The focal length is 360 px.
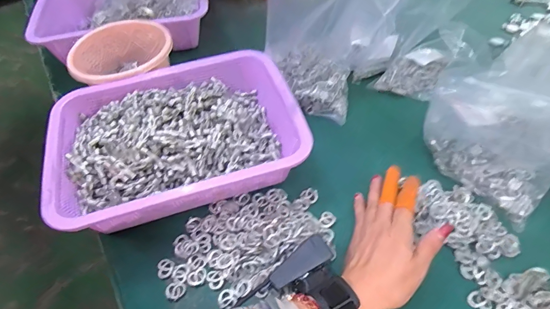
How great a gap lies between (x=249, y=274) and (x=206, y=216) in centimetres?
9.3

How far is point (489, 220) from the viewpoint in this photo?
0.414 meters

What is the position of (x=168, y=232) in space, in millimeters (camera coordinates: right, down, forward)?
(-129, 95, 428)

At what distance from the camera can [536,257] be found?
399mm

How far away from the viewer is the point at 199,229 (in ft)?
1.405

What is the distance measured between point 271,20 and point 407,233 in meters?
0.339

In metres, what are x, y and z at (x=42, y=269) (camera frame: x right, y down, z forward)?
(-0.752, 0.370, 1.129)

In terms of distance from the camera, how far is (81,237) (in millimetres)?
1131

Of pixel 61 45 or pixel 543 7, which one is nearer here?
pixel 61 45

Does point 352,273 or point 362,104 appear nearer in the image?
point 352,273

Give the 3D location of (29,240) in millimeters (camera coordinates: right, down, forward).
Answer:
(-822, 289, 1173)

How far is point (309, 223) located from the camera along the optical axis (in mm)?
430

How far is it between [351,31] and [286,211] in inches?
10.68

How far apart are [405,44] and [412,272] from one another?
14.10 inches

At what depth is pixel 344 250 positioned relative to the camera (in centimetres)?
41.6

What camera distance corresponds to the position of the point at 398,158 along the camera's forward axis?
49.9 cm

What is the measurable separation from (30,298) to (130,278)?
1003 millimetres

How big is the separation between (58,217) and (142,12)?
1.272ft

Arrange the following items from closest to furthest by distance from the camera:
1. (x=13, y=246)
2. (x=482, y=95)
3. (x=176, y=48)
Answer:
1. (x=482, y=95)
2. (x=176, y=48)
3. (x=13, y=246)

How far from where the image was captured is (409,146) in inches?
20.09

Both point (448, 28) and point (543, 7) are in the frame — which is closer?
point (448, 28)

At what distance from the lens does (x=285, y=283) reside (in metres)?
0.347

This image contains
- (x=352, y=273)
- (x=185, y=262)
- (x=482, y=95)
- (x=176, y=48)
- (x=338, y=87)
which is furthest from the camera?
(x=176, y=48)
